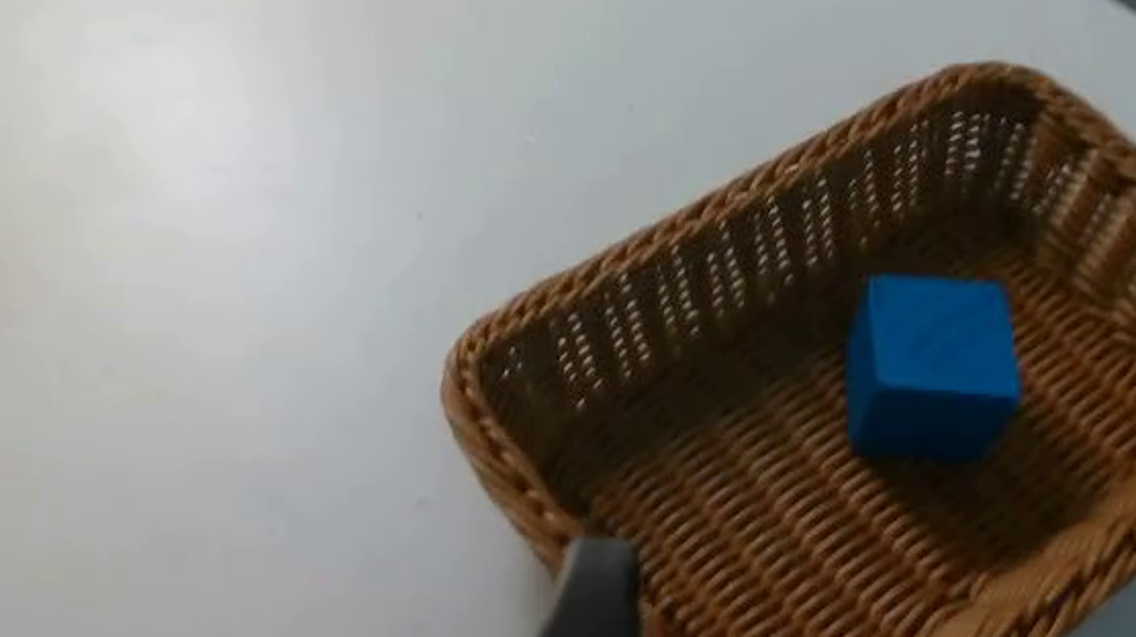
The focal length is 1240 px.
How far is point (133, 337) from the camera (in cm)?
51.1
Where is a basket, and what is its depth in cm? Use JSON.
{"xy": [652, 401], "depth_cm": 48.9}
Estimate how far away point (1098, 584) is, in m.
0.390
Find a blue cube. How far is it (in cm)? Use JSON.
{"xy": [934, 390], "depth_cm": 43.2}
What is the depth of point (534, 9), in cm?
63.1
